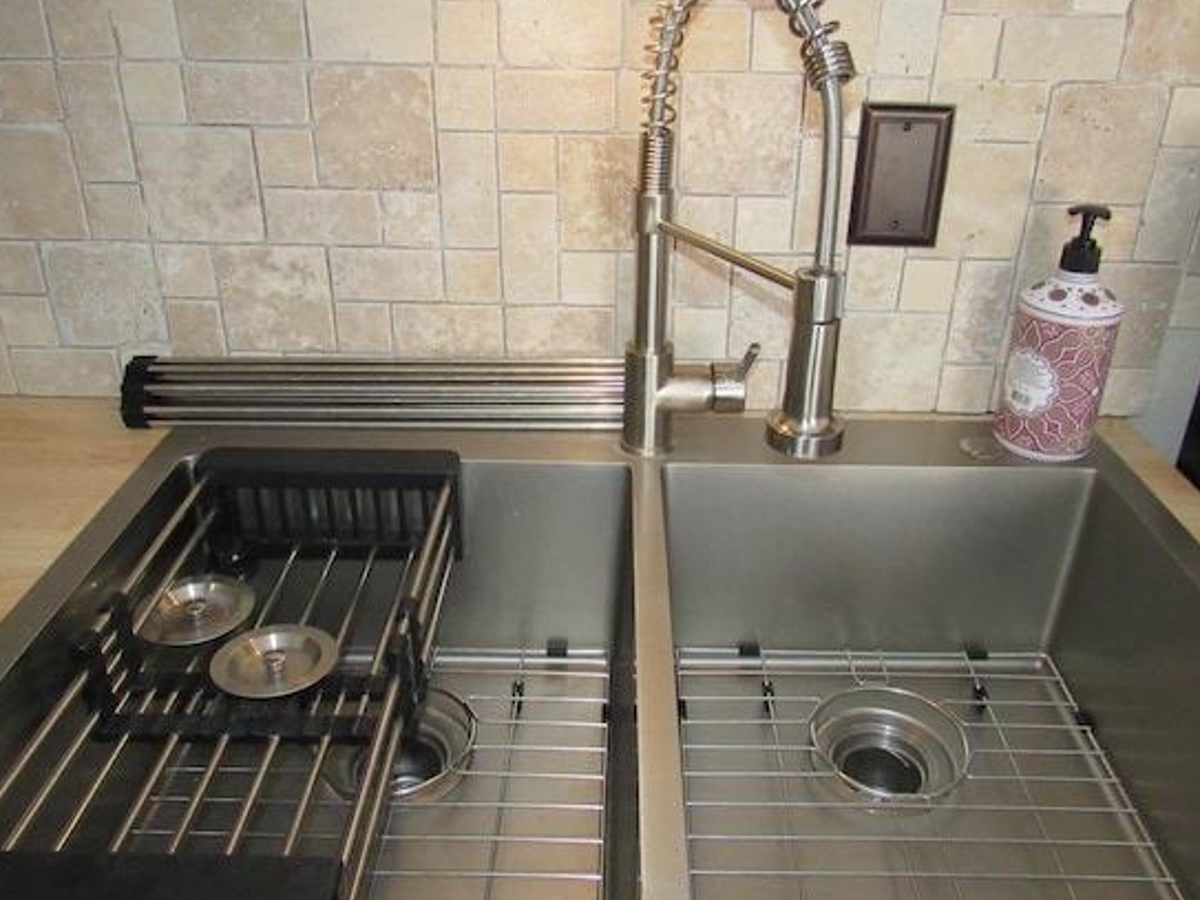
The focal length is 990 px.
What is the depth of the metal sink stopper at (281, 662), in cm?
87.0
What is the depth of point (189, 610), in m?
0.916
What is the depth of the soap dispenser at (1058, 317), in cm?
99.7
